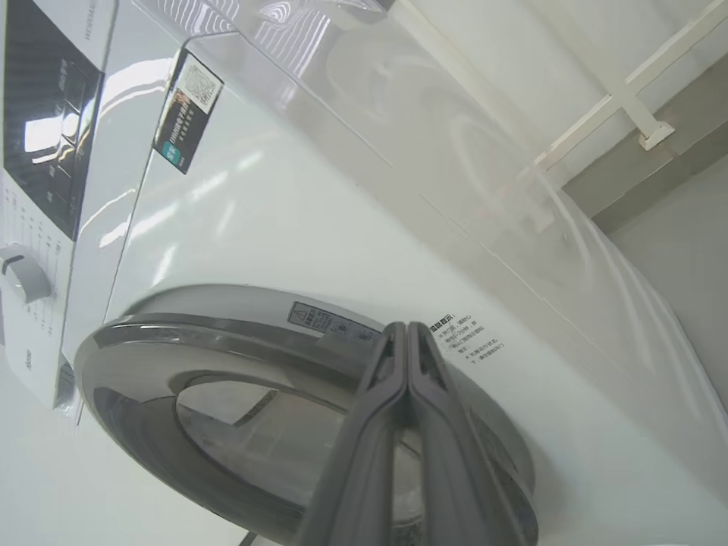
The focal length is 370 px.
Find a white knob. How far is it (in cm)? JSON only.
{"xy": [18, 274], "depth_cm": 30.1}
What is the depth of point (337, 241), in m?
0.217
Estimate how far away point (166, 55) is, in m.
0.175
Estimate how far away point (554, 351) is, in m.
0.229
